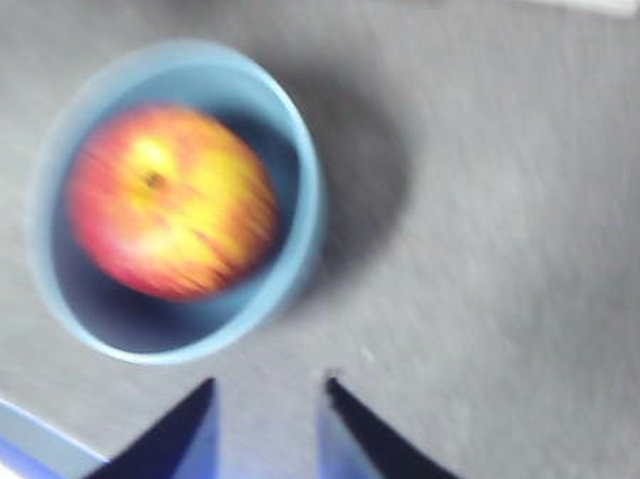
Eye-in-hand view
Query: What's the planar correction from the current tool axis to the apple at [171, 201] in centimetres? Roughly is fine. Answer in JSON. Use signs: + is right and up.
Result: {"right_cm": -4, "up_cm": 1}
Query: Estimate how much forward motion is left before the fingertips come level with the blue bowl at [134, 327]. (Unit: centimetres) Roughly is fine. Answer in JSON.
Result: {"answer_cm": 12}
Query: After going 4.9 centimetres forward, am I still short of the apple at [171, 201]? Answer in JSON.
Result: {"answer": true}
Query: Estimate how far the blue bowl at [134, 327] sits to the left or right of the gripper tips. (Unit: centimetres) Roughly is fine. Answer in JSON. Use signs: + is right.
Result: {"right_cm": -6}
